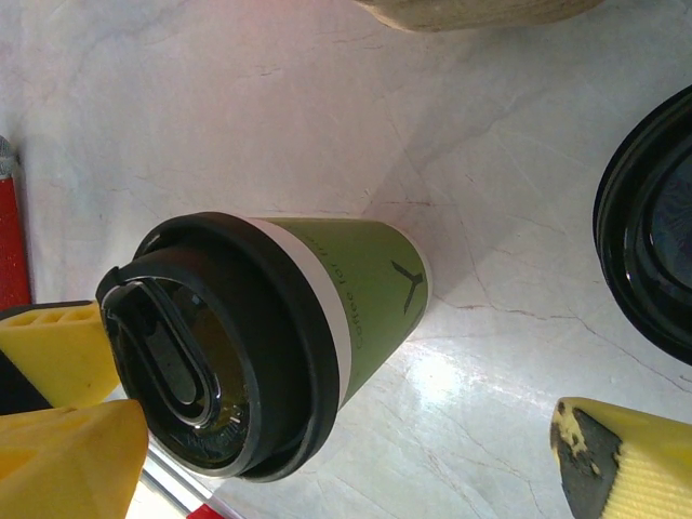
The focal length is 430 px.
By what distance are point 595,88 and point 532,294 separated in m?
0.087

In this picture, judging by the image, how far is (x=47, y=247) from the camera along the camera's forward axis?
0.453 meters

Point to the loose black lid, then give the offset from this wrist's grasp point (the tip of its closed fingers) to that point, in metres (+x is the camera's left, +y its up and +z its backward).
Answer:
(649, 227), offset (-0.094, 0.045, -0.037)

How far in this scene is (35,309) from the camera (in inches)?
7.52

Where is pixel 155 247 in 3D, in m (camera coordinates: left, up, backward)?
(0.061, 0.005, -0.140)

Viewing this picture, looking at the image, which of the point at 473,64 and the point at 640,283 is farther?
the point at 473,64

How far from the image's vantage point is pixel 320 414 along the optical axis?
12.2 cm

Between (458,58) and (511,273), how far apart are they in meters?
0.099

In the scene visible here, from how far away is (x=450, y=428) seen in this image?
223mm

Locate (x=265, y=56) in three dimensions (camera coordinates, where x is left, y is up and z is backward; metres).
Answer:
(0.044, 0.120, -0.247)

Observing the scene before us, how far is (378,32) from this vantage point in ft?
0.677

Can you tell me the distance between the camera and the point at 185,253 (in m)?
0.123

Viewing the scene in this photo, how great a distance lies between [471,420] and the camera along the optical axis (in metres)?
0.215

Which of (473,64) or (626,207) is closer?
(626,207)

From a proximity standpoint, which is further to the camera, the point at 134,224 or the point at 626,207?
the point at 134,224

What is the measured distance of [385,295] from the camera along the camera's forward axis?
0.159 m

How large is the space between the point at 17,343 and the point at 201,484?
252mm

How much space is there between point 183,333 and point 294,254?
0.133 ft
